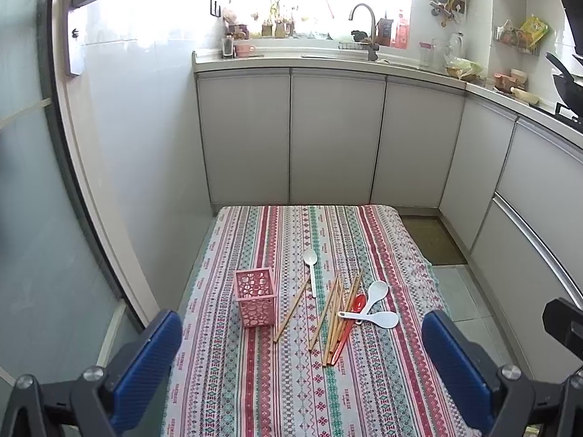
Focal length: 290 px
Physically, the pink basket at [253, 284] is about 10.9 centimeters in length.
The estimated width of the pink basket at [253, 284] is 6.7 centimeters.
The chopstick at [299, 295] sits 60.3 centimeters from the camera.
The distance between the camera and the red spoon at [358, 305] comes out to 57.5 centimeters.
